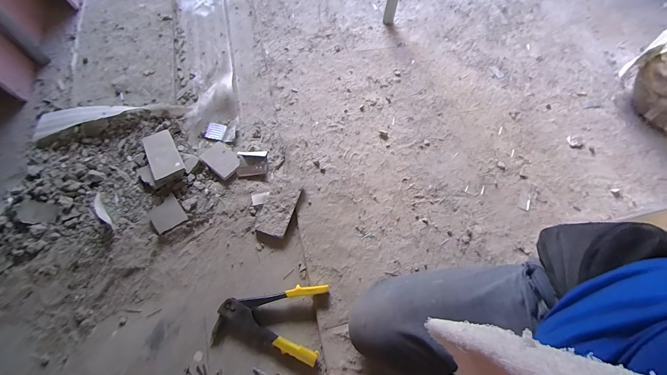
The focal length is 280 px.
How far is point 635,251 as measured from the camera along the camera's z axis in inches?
14.26

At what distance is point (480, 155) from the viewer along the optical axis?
86.5 cm

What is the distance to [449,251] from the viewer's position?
73.8 centimetres

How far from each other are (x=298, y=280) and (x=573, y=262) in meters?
0.524

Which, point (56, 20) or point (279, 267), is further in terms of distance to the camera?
point (56, 20)

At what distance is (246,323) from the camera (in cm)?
61.5

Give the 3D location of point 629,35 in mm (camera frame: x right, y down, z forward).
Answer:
(1184, -607, 1134)

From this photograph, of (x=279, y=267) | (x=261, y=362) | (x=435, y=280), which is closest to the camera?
(x=435, y=280)

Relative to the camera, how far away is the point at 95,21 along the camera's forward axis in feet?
3.446

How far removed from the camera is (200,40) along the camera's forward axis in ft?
3.347

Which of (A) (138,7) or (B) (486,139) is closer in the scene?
(B) (486,139)

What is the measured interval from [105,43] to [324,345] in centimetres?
122.2

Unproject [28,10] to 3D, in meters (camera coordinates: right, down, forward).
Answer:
(-0.999, -0.581, 0.928)

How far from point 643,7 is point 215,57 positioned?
69.87 inches

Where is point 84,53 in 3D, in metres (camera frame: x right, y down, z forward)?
(-0.875, -0.473, 0.996)

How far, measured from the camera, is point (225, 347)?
1.979ft

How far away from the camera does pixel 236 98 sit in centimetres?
91.0

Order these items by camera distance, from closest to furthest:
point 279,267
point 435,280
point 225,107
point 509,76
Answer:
point 435,280, point 279,267, point 225,107, point 509,76

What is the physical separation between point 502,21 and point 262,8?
939 mm

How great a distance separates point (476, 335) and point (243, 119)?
2.727 feet

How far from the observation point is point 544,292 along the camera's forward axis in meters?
0.387

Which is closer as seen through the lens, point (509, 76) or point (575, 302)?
point (575, 302)

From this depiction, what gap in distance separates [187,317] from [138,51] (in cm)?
90.2
